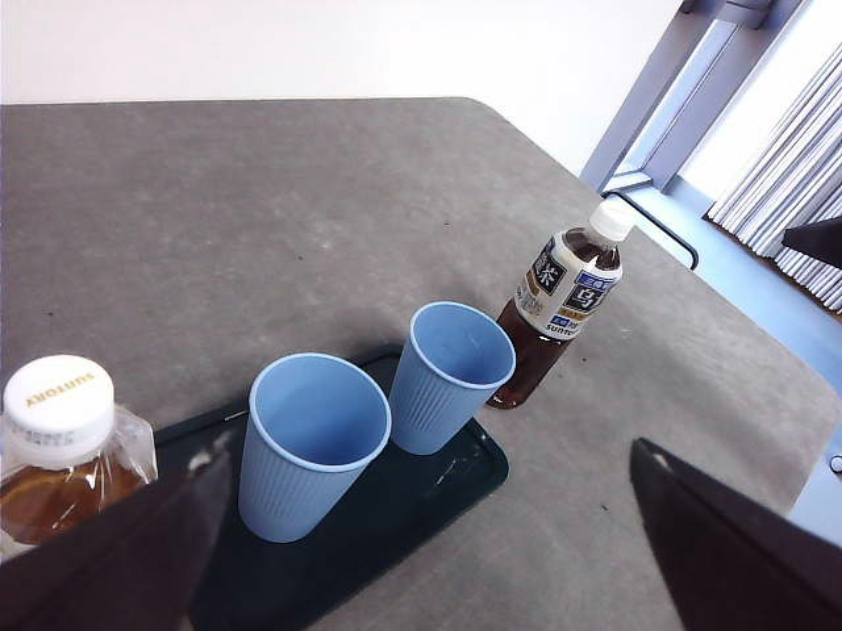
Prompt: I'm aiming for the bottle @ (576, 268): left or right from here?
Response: right

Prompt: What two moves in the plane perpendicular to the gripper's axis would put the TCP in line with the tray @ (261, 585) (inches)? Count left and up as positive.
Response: [+4.1, -8.4]

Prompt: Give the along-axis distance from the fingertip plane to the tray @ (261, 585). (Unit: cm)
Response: 18.2

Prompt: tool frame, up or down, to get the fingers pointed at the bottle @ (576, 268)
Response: down

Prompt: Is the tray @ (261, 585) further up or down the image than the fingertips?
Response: down

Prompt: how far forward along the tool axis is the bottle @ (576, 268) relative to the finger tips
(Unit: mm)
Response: 326

